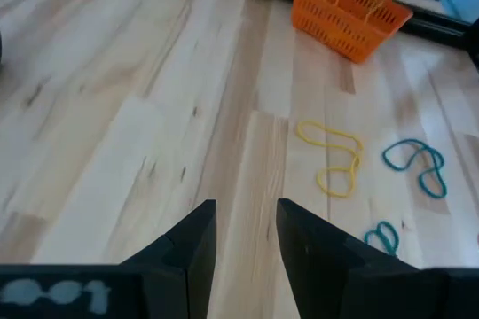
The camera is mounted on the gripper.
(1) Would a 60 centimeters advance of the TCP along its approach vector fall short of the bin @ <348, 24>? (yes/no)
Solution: no
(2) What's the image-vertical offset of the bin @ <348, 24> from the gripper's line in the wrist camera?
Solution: up: 10.0 centimeters
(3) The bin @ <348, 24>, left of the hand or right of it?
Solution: right
